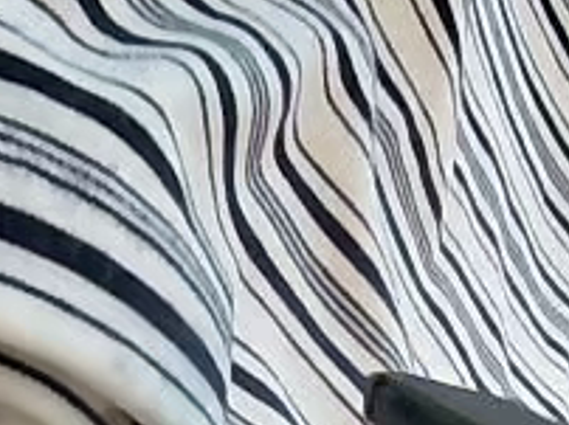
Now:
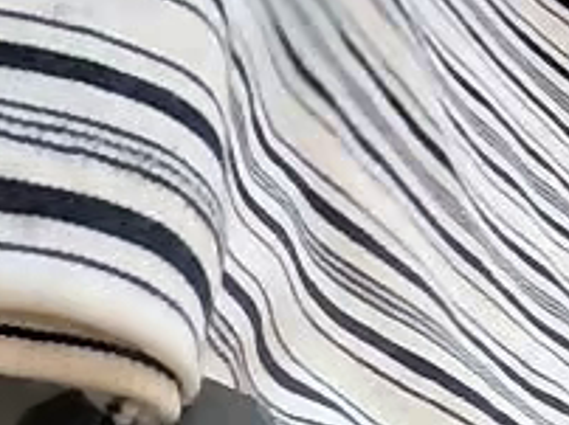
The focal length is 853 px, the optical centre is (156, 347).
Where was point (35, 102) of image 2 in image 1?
moved
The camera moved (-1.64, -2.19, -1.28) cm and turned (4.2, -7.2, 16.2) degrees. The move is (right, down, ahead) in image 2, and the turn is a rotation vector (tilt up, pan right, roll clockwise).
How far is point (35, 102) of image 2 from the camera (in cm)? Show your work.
Same point in image 1: it moved, so can't triangulate
Estimated depth ≈ 8.9 cm
